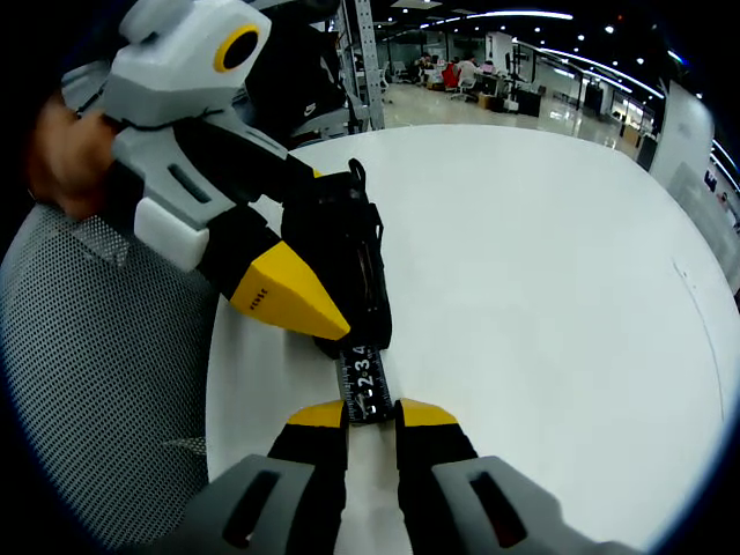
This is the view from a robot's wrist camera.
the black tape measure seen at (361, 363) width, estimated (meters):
0.022
